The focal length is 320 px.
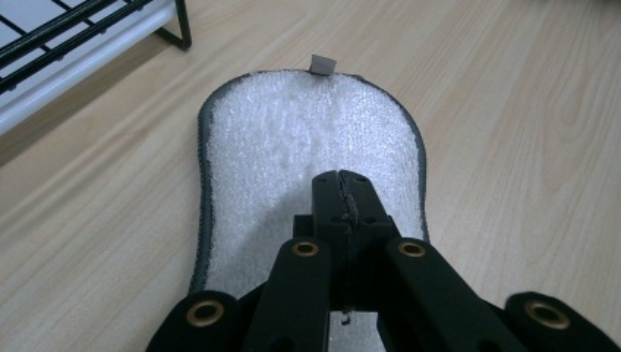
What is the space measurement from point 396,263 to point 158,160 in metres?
0.109

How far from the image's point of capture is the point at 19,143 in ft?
0.419

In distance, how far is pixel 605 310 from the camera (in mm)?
134

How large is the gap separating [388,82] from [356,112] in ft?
0.132

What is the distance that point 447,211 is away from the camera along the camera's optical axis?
0.143 meters

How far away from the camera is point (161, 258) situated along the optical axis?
4.62 inches

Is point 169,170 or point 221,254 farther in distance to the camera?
point 169,170

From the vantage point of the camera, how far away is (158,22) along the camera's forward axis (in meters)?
0.135

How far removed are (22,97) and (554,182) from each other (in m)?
0.228

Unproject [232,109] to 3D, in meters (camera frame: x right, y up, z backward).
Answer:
(-0.033, 0.028, -0.134)

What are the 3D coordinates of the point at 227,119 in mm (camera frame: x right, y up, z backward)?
(-34, 23, -130)

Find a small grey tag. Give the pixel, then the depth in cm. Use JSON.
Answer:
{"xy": [321, 63], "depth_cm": 15.6}

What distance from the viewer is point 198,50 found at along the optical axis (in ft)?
0.533

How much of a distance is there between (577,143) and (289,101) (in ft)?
0.528

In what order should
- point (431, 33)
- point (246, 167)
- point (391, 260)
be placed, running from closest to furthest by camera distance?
point (391, 260) < point (246, 167) < point (431, 33)

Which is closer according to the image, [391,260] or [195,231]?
[391,260]

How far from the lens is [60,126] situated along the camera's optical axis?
0.133 metres

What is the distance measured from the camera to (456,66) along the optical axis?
186 mm
